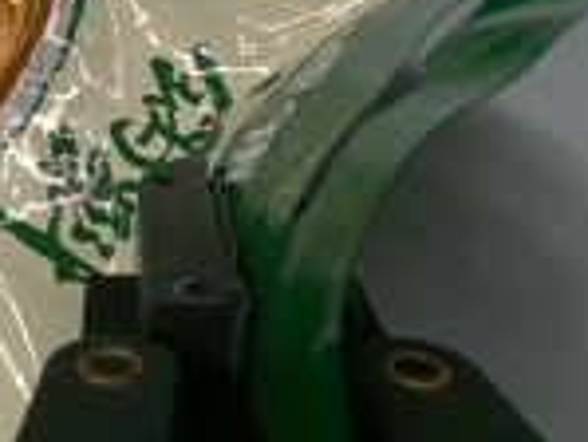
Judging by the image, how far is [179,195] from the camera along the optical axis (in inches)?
3.98

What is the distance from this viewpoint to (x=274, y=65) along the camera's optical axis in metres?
0.14

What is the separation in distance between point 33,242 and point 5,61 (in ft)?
0.12

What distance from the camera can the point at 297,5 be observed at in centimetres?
14.8

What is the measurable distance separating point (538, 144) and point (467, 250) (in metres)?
0.02

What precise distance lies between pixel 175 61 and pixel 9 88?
31 mm

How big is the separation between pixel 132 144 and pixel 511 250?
0.06 m

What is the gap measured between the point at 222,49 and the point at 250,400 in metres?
0.08

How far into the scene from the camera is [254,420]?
0.251 ft

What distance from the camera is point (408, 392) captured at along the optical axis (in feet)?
0.24

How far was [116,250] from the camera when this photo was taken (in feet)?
0.42

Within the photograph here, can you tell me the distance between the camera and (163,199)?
0.326 feet

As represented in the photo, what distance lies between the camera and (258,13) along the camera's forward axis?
0.480 feet

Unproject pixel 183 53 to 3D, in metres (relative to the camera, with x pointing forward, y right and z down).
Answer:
(0.142, -0.019, -0.028)

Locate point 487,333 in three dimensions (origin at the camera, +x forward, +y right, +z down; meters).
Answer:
(0.141, 0.028, 0.017)

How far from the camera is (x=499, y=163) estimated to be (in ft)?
0.49

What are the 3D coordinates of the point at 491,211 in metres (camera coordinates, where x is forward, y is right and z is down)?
(0.148, 0.031, -0.002)
